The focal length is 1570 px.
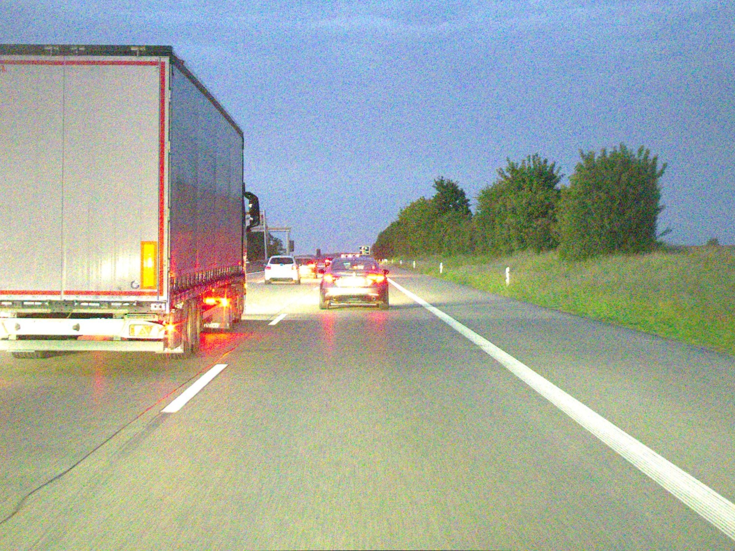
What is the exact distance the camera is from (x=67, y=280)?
1749 cm

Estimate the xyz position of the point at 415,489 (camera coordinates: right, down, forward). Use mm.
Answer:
(313, 1368, 10150)

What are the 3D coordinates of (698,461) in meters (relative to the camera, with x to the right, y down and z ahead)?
(2.41, 1.35, 11.50)

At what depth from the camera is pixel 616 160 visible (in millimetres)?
68925

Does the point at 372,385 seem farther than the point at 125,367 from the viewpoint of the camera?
No

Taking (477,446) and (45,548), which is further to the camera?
(477,446)

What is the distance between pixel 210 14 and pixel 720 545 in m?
10.9

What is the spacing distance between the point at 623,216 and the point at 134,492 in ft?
192

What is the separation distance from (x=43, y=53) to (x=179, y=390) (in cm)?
400

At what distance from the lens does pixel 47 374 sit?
62.5 feet

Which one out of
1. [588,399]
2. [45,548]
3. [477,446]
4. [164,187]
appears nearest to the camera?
[45,548]

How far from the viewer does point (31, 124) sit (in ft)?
57.2

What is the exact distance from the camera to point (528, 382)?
18.2m

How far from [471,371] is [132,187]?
5104 mm

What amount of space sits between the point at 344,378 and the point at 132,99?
4224mm

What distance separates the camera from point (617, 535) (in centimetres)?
848

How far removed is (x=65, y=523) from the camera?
8.81 meters

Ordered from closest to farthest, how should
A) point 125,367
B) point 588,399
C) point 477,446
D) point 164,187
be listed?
1. point 477,446
2. point 588,399
3. point 164,187
4. point 125,367

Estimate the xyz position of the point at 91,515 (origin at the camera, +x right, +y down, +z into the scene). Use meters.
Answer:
(-1.59, 1.37, 9.04)

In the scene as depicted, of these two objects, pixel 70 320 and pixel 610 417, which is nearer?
pixel 610 417

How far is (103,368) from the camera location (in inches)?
792

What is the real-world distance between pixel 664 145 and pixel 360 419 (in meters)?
56.2

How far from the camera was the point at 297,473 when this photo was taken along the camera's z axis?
10.9 meters
